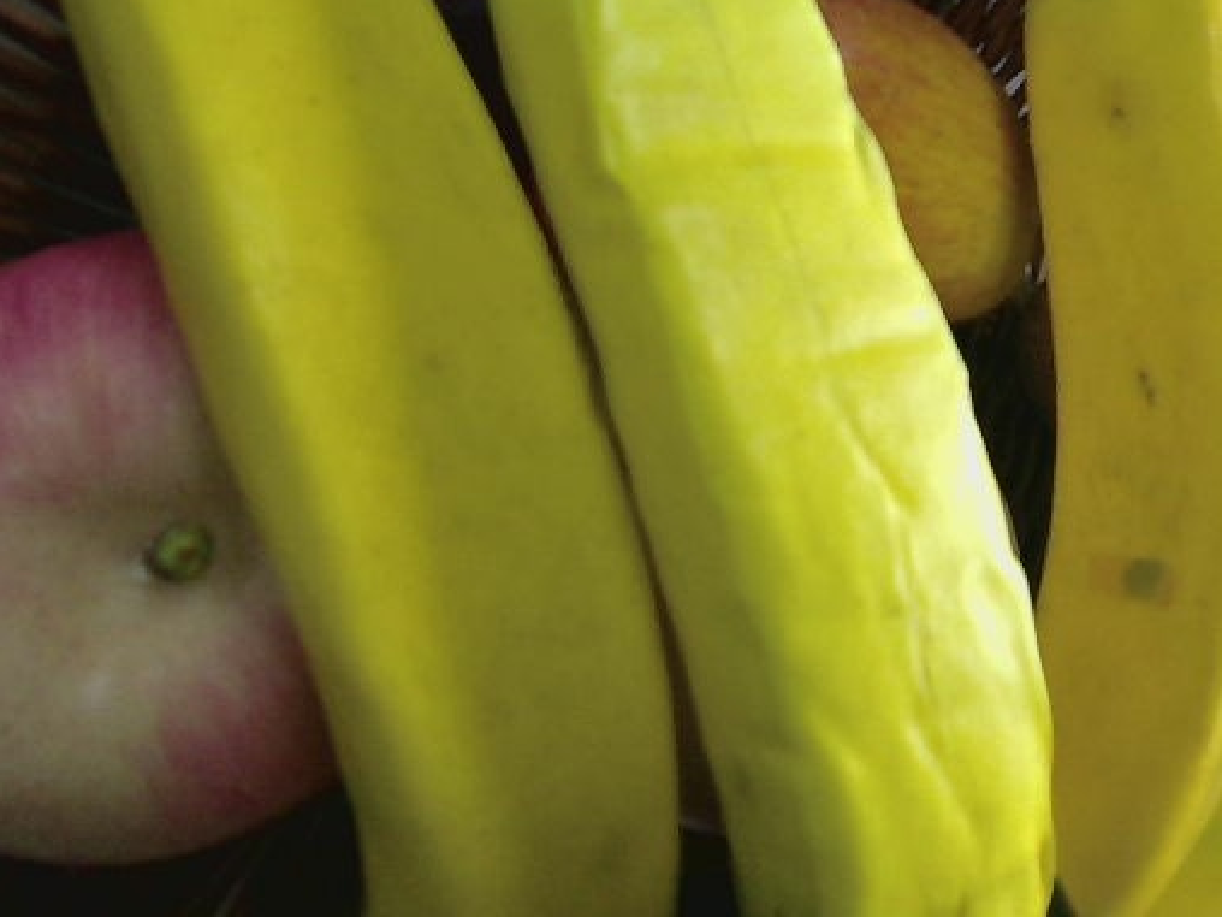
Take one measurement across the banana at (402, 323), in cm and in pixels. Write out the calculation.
True span ≈ 3.5 cm
Edges: (205, 390), (554, 272)
Apparent span = √((554 − 205)² + (390 − 272)²) = 368 px
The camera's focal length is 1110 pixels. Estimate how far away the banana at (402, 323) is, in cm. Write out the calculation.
Depth = focal length × true span / apparent span = 1110 × 3.5 / 368 = 10.6 cm
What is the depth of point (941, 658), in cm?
10.6
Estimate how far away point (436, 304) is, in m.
0.107
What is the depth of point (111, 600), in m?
0.123
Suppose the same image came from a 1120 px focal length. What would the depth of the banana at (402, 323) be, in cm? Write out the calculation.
Depth = focal length × true span / apparent span = 1120 × 3.5 / 368 = 10.7 cm
